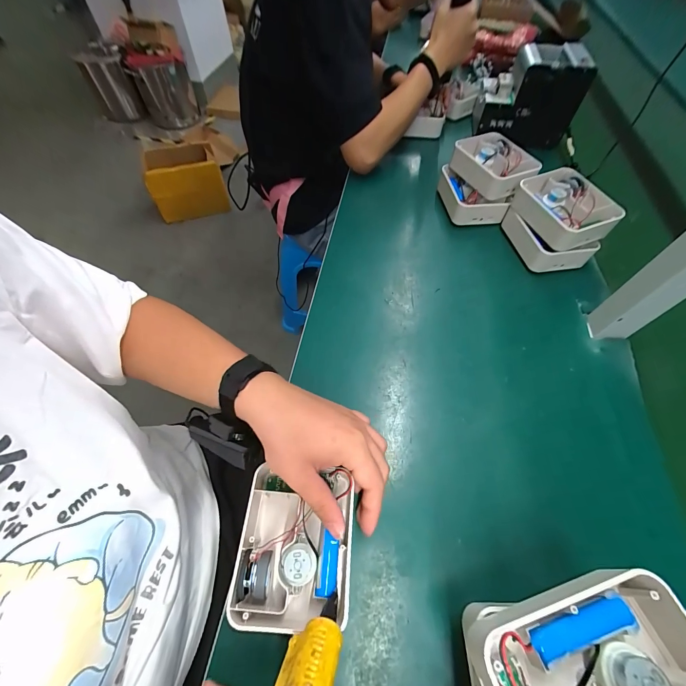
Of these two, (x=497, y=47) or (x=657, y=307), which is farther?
(x=497, y=47)

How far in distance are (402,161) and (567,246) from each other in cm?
40.6

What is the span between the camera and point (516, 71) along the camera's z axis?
646 millimetres

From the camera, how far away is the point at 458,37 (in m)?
0.630

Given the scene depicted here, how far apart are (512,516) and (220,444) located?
309 mm

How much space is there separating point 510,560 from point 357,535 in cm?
15.0

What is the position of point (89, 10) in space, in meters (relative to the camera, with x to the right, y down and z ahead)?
(-1.278, -1.677, 1.577)

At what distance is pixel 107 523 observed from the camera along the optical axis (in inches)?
11.19

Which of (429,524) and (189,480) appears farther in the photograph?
(189,480)

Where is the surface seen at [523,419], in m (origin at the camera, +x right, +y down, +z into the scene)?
(0.218, 0.093, 0.378)

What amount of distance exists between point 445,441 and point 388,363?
118 mm

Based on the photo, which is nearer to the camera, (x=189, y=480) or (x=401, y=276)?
(x=189, y=480)

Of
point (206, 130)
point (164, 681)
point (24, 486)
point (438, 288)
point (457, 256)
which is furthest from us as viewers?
point (206, 130)

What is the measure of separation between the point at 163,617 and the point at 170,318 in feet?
1.019

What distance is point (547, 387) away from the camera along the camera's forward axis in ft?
1.306

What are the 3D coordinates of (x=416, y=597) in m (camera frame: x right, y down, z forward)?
(0.069, 0.238, 0.293)

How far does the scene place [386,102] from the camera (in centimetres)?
60.0

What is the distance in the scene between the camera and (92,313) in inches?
12.12

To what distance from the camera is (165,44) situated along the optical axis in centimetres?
155.2

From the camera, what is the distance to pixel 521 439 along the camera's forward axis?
36.6cm

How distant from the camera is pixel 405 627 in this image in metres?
0.282

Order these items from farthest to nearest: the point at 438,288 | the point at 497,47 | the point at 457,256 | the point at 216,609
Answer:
the point at 497,47 > the point at 457,256 > the point at 438,288 > the point at 216,609

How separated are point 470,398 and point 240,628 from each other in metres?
0.326
